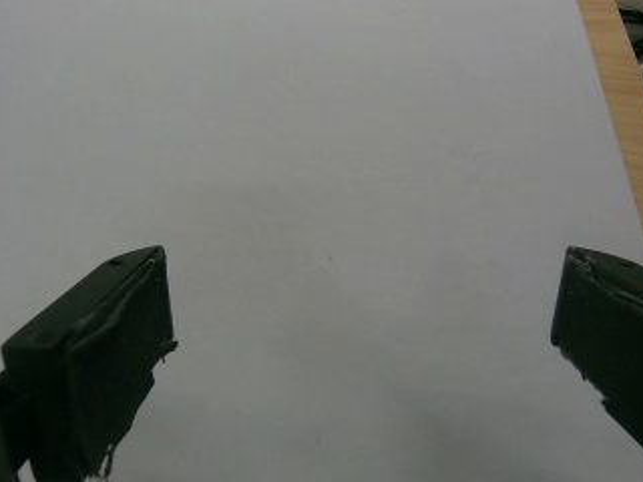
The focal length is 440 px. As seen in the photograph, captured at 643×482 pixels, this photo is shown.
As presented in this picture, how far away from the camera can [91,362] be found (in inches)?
2.52

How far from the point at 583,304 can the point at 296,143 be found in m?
0.14

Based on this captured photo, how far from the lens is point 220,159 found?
18.4 cm

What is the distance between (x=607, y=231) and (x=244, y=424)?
15.1cm

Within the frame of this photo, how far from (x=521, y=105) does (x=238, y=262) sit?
155 mm

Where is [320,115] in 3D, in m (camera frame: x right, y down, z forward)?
(0.000, -0.058, 0.201)

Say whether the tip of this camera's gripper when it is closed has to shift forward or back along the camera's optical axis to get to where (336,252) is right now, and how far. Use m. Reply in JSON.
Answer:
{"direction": "forward", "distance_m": 0.047}

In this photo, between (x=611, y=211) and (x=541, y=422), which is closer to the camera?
(x=541, y=422)

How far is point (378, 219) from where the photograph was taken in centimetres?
16.8

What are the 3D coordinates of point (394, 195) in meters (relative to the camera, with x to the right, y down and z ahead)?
(0.029, -0.018, 0.175)

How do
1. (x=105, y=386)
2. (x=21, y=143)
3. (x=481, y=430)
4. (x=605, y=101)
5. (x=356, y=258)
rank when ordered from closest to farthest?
(x=105, y=386), (x=481, y=430), (x=356, y=258), (x=21, y=143), (x=605, y=101)

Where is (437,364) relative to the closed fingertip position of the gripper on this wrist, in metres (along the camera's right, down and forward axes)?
(0.027, 0.032, 0.024)

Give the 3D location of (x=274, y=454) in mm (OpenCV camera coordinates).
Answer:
(-13, 59, 121)

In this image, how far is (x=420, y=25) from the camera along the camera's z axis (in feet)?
0.81

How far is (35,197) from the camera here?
0.17 m

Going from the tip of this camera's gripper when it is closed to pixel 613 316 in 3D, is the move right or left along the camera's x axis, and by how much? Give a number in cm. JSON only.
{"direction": "right", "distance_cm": 4.2}

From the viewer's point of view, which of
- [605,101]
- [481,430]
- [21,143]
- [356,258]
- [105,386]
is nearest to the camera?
[105,386]

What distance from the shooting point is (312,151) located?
18.8cm

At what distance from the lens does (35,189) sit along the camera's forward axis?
6.82 inches

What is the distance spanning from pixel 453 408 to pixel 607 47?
25.9 centimetres

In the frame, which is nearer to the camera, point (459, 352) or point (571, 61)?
point (459, 352)

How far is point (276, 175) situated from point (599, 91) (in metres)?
0.17

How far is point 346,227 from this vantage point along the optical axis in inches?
6.52

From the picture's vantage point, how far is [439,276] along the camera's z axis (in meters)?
0.15

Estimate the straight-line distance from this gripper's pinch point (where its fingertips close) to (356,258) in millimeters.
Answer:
46

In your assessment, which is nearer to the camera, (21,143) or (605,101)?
(21,143)

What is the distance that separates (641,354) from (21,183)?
8.12 inches
